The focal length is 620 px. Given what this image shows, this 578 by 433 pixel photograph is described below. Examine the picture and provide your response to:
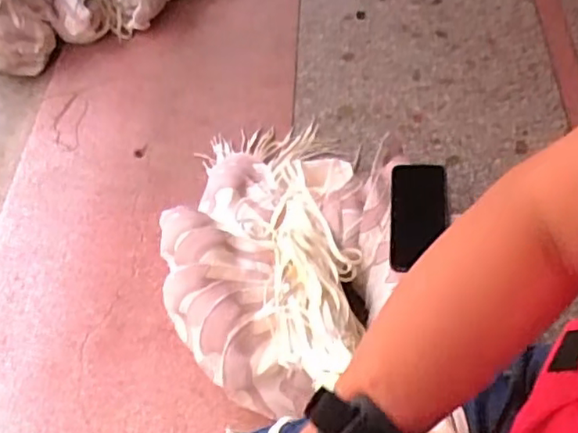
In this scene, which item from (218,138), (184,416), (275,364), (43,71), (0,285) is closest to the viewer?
(275,364)

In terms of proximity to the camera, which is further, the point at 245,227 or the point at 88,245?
the point at 88,245

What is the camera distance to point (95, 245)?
1.067 metres

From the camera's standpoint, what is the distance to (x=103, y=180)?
1145 mm

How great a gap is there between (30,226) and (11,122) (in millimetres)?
314

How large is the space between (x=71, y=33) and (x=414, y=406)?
1.211m

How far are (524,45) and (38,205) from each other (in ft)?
3.444

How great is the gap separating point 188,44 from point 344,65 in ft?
1.116

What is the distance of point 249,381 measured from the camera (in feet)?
2.530

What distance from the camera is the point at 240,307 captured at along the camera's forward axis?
797mm

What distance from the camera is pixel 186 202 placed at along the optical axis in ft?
3.750

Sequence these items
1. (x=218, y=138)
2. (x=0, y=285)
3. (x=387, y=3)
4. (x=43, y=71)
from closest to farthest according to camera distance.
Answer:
(x=0, y=285) < (x=218, y=138) < (x=43, y=71) < (x=387, y=3)

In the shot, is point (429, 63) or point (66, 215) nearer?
point (66, 215)

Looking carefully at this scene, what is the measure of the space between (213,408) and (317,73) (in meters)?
0.729

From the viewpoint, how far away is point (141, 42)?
1.371 m

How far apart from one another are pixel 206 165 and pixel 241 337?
475mm

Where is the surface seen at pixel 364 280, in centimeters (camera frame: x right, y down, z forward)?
(11.1, 9.6, 92.0)

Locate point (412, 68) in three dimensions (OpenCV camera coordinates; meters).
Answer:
(0.265, -0.317, 1.334)

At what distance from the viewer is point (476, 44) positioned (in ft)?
4.516

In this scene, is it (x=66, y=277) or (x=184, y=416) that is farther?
(x=66, y=277)

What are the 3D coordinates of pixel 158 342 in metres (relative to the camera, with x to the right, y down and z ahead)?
(-0.201, 0.195, 0.953)

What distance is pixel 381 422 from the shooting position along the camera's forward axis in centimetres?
31.2

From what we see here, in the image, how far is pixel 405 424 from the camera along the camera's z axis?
0.318 meters
